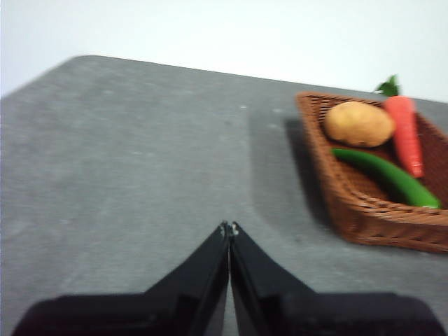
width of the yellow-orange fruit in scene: 6.2 cm
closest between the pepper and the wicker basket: The wicker basket
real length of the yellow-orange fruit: 9.5 cm
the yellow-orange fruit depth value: 43.6 cm
